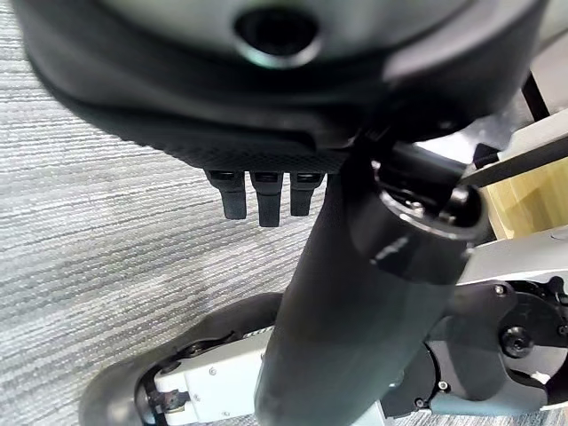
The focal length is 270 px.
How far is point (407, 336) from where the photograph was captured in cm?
7.1

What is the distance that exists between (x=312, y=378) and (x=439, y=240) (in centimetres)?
5.9

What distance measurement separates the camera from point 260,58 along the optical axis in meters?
0.04

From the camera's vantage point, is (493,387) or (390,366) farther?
(493,387)

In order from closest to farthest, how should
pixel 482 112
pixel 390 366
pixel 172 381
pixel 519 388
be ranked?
pixel 482 112
pixel 390 366
pixel 519 388
pixel 172 381

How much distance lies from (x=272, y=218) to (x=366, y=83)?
128 millimetres

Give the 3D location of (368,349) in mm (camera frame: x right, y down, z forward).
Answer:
(20, 34, 73)

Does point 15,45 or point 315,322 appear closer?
point 315,322

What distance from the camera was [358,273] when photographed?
0.214 ft

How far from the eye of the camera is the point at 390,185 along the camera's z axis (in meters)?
0.06

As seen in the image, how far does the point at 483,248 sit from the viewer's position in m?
0.17

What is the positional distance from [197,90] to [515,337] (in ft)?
0.52

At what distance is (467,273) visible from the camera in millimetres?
139

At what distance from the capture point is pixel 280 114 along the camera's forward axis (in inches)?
2.08

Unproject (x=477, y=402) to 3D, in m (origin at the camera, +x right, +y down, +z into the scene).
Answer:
(0.085, 0.083, 0.123)

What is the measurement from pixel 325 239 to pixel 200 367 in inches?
5.87

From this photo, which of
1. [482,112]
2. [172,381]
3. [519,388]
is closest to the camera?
[482,112]

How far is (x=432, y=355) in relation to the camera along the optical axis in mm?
129

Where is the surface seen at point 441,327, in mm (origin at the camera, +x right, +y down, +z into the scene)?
(70, 49, 127)

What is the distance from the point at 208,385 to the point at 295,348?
11.9cm

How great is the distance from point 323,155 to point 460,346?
11.6cm

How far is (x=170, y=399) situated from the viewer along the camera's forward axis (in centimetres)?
17.5

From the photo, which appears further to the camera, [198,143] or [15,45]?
[15,45]
